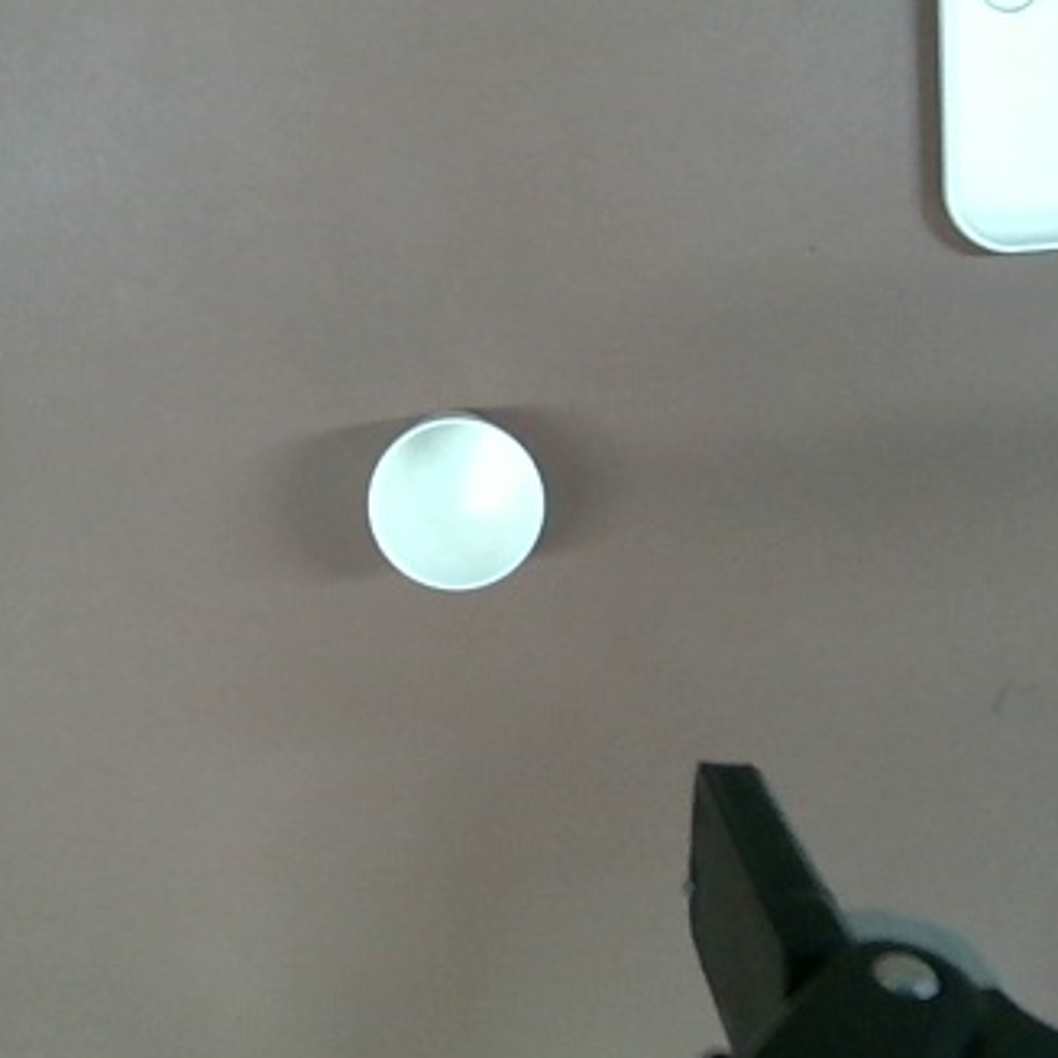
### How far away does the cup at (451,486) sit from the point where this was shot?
0.571 metres

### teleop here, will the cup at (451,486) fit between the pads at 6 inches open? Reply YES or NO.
YES

